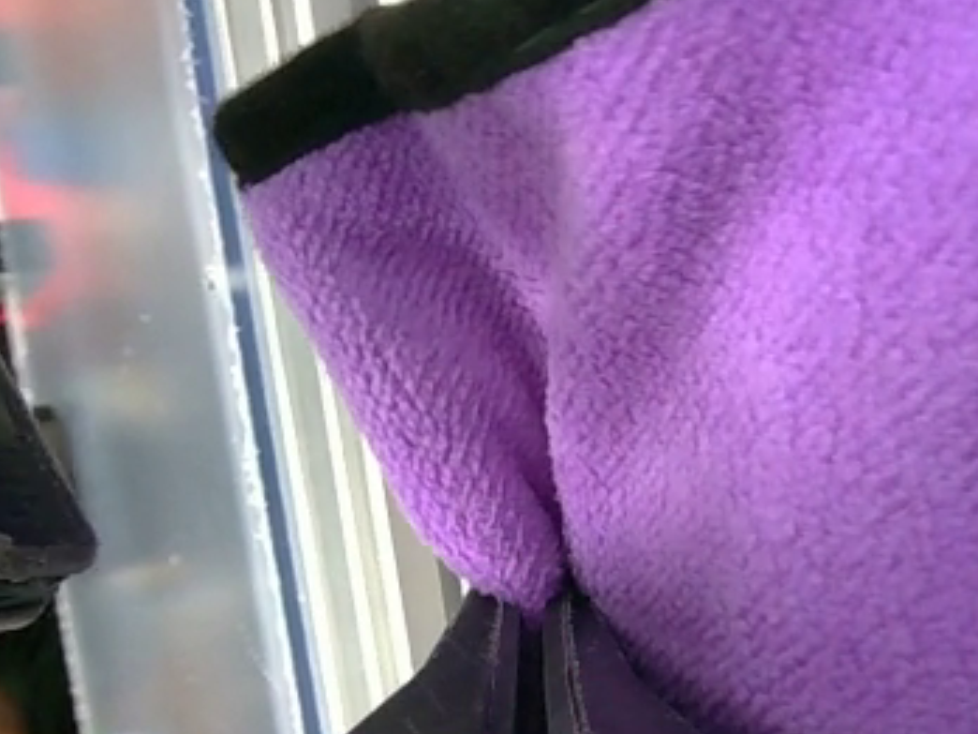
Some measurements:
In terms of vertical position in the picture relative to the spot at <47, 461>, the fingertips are further down.
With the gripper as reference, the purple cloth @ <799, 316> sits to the right.
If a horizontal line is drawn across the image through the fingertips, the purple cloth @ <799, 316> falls above it.
